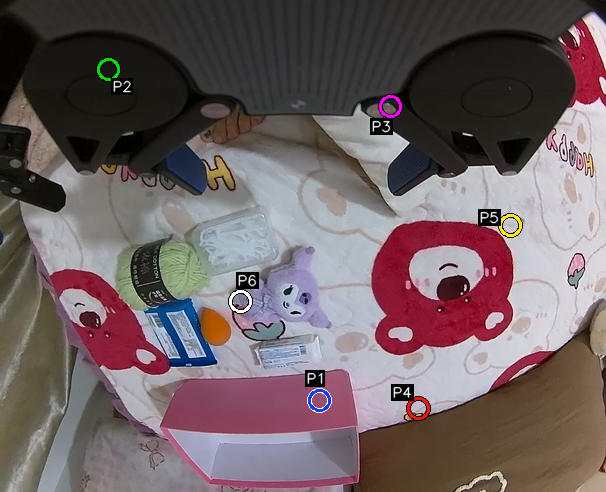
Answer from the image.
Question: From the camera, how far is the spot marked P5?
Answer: About 311 mm.

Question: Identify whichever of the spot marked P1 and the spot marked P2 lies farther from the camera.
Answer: The spot marked P1.

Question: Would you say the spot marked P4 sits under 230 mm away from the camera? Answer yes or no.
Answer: No.

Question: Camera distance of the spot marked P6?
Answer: About 341 mm.

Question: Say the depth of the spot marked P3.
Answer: About 59 mm.

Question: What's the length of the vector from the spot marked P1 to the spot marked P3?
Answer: About 373 mm.

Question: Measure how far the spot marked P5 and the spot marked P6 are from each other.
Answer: About 379 mm.

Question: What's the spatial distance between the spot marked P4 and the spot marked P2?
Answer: About 569 mm.

